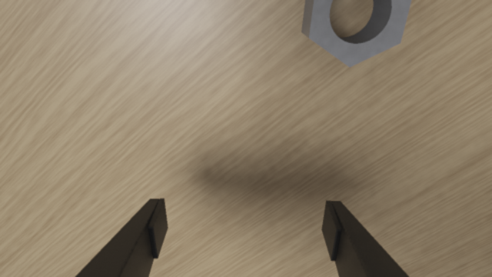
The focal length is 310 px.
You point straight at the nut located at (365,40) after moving 5.1 centimeters right and 7.3 centimeters up.
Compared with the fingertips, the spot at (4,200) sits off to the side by 14.7 centimeters left.
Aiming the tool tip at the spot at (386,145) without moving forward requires 7.8 centimeters right and 1.4 centimeters up.
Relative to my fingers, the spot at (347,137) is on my right.
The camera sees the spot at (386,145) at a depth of 17.3 centimeters.
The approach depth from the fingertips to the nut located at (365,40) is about 2.5 centimeters.
